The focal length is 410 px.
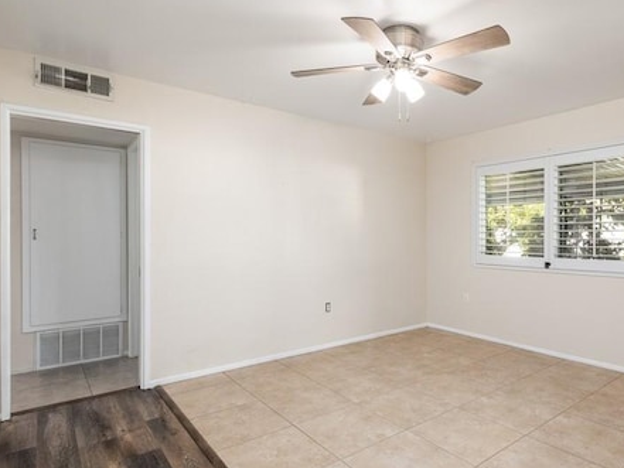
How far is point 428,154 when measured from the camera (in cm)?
536

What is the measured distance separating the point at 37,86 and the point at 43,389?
7.83 feet

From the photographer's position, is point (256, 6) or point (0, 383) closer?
point (256, 6)

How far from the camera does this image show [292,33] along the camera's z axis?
8.52 ft

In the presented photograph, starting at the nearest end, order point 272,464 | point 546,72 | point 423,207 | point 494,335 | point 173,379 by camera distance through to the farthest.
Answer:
point 272,464
point 546,72
point 173,379
point 494,335
point 423,207

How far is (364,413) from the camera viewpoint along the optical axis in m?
2.84

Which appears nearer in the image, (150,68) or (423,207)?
(150,68)

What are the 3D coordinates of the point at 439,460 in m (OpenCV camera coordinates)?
(0.72, 1.27, 2.20)

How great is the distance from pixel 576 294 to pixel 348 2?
3357 millimetres

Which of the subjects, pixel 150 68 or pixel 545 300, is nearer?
pixel 150 68

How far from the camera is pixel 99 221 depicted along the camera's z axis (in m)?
4.45

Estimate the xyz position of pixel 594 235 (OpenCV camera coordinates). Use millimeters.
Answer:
(2699, 11, 3544)

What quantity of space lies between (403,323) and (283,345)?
1712mm

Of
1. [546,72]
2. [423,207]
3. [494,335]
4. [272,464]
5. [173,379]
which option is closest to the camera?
[272,464]

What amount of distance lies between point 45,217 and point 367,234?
3.20 m

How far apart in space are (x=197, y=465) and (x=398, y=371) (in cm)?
192

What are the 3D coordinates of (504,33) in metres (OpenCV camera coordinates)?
(0.93, -0.97, 1.87)

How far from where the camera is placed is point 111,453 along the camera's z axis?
2.57 m

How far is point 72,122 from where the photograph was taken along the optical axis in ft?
10.9

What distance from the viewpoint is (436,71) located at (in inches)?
98.7

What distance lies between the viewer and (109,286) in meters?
4.53

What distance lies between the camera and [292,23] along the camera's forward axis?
248cm

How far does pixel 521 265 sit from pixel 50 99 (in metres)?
4.44
